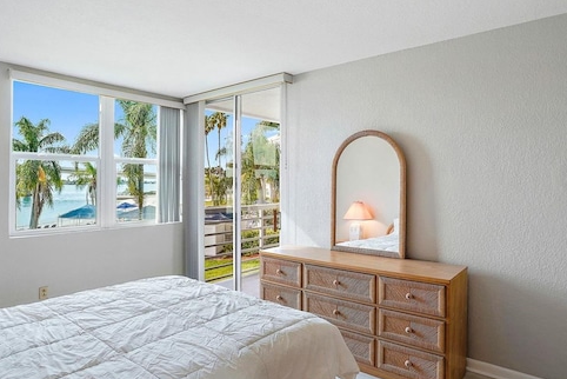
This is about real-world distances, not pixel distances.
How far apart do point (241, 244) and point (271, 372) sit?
2827 mm

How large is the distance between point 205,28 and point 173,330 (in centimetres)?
196

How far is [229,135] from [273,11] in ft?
7.26

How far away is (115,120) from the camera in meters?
4.29

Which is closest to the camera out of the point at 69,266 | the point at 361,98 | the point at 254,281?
the point at 361,98

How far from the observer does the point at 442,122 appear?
279cm

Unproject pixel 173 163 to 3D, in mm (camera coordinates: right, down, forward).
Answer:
(-1326, -321, 4727)

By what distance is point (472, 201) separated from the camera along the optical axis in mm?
2637

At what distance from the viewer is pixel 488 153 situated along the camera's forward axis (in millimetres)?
2562

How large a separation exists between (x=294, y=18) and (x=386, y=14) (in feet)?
1.93

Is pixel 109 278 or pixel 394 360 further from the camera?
pixel 109 278

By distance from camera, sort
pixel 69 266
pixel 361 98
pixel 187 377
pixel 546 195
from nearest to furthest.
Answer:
pixel 187 377 → pixel 546 195 → pixel 361 98 → pixel 69 266

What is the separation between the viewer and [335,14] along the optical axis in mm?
2387

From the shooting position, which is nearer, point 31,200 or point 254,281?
point 31,200

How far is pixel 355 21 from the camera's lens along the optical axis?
2.49 m

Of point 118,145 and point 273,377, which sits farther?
point 118,145

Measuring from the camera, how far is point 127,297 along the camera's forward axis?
92.1 inches

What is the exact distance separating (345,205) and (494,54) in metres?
1.62

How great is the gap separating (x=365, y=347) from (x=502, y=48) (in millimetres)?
2295

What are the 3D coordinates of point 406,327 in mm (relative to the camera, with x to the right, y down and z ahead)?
(815, 913, 2436)

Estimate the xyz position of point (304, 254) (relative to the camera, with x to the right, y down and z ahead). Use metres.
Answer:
(0.18, 0.55, 3.15)

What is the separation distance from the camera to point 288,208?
3816 millimetres

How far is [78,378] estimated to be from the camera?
1419mm
